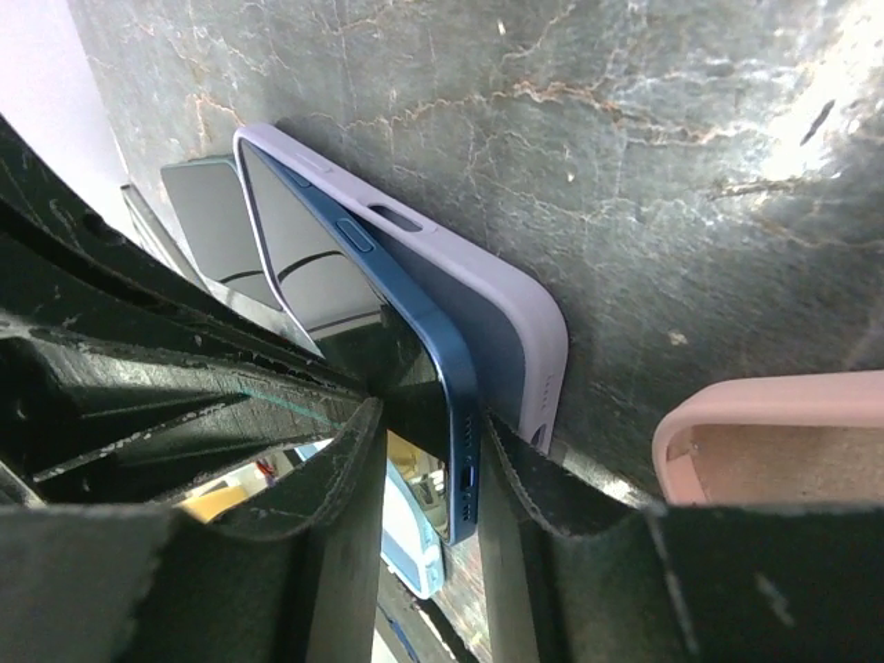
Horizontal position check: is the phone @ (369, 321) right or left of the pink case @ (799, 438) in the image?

left

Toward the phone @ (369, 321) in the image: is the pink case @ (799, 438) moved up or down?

up

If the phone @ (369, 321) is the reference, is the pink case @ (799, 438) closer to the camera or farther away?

closer

